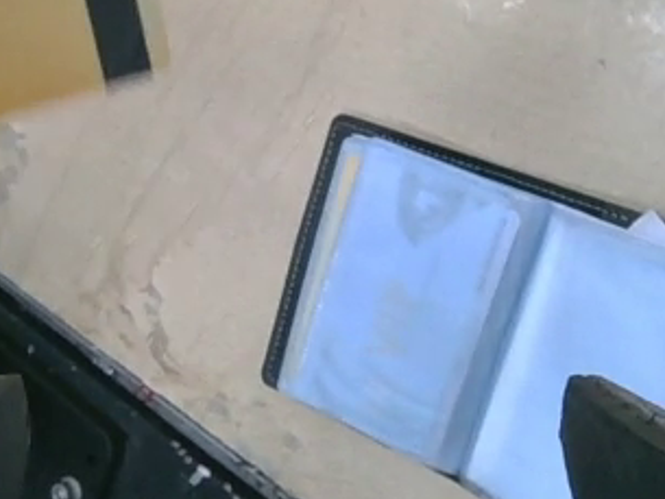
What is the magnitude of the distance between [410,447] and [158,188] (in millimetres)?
151

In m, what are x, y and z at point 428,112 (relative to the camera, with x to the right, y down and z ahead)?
(0.032, -0.046, 0.317)

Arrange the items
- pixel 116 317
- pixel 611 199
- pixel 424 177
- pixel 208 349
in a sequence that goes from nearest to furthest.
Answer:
pixel 611 199, pixel 424 177, pixel 208 349, pixel 116 317

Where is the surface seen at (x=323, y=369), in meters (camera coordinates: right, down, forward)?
(-0.003, 0.042, 0.331)

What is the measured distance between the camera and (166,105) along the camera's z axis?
382 millimetres

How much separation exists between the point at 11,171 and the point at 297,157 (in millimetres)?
164

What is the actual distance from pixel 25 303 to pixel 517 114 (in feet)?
0.851

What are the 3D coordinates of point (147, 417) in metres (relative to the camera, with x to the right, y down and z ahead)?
(-0.078, 0.070, 0.395)

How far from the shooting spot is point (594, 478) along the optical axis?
5.29 inches

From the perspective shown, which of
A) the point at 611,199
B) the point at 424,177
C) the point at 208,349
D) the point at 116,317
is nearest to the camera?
the point at 611,199

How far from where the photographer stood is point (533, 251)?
0.950 ft

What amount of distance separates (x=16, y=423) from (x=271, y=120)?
0.226 meters

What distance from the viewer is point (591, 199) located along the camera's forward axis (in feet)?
0.939

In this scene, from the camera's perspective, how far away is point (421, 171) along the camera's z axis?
0.307m

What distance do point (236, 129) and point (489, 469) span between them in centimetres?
15.6

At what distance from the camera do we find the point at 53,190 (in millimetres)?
422

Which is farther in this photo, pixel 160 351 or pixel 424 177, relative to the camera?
pixel 160 351

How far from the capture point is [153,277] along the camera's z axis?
390mm

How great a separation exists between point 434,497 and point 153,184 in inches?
6.61

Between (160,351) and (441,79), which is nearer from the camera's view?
(441,79)

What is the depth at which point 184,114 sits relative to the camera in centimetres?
37.6

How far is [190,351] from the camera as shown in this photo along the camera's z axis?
38.2 centimetres
